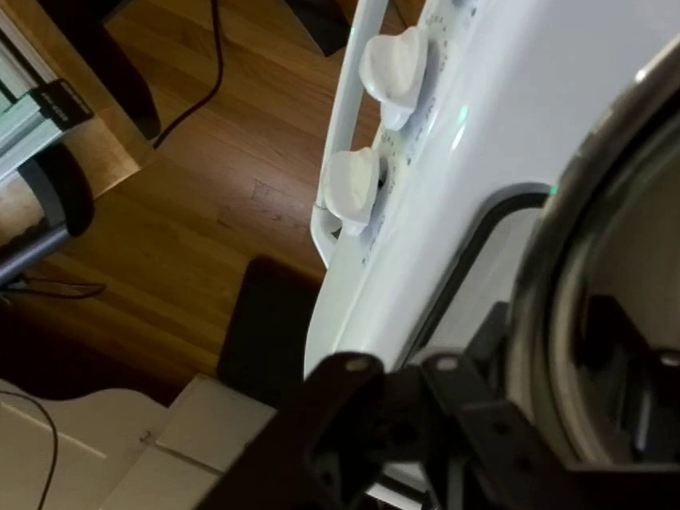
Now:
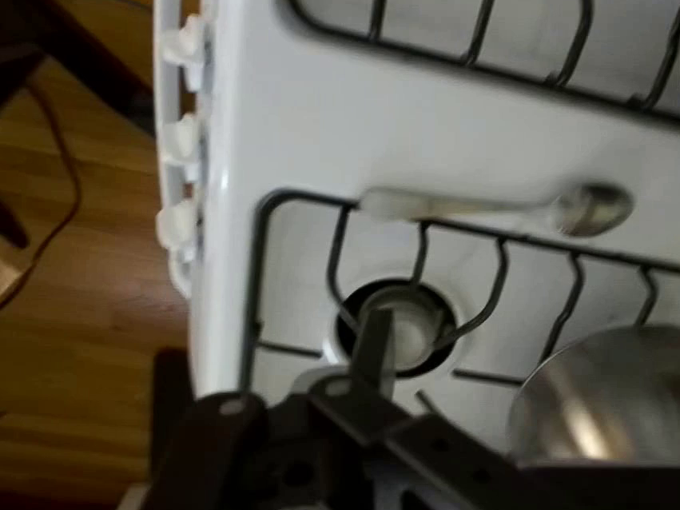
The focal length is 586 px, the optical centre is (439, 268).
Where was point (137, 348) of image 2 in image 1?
[236, 248]
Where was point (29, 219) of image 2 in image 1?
[163, 89]
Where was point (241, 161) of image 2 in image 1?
[492, 127]
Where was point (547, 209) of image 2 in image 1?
out of view
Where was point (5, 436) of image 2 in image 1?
[98, 294]
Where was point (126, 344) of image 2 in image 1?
[227, 241]
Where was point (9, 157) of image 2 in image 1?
[161, 21]
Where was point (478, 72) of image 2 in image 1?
out of view
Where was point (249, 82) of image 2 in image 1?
[559, 2]
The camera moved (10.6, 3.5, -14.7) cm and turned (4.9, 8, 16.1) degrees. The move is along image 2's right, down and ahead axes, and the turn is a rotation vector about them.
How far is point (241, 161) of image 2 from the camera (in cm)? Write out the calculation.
In image 1: (492, 127)
Lens distortion: small
Corrected for the turn = (492, 127) rotated by (-4.9, -8, -16.1) degrees = (377, 181)
Shift in x = 377 - 241 = 136 px
Pixels from centre = 377 - 439 = -62 px
Depth = (focal length * move right - pixels from centre * move ahead) / shift = (586 * 10.6 - (-62) * (-14.7)) / 136 = (6211.6 - 911.4) / 136 = 5300.2 / 136 = 39.0 cm
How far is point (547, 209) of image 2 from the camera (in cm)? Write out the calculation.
In image 1: out of view, so can't triangulate
Depth: about 41.7 cm
